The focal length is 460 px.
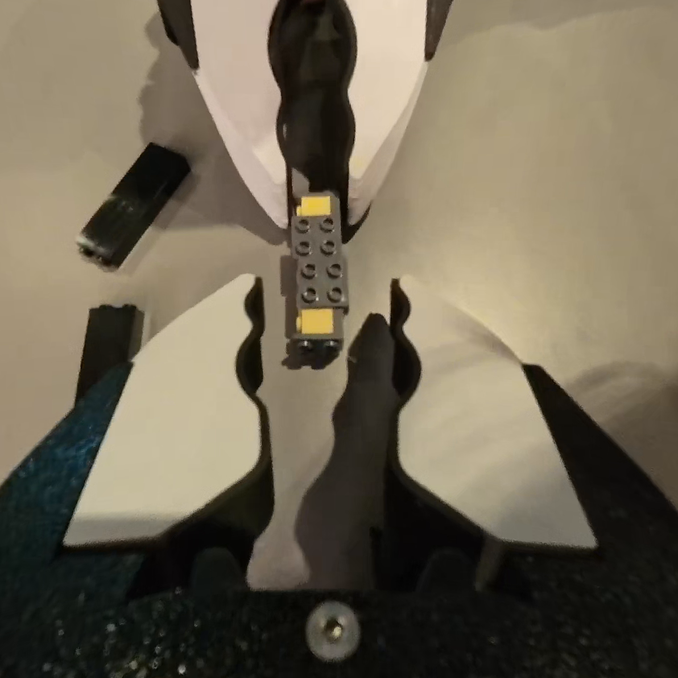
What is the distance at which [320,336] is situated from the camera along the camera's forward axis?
5.46 inches

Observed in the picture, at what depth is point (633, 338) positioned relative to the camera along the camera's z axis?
16.1 centimetres

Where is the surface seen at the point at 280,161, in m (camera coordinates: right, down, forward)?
(-0.018, -0.058, 0.141)

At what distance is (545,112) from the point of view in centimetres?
18.5

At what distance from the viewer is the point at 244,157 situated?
0.142m

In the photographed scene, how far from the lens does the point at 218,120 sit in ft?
0.448

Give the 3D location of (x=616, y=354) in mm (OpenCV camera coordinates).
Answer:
(95, 4, 160)

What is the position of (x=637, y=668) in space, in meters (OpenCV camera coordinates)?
(0.033, 0.036, 0.054)

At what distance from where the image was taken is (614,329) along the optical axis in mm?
162

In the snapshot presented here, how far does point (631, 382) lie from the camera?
0.157 m

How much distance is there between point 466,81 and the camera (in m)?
0.189

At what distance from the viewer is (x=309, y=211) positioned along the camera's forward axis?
14.9 centimetres
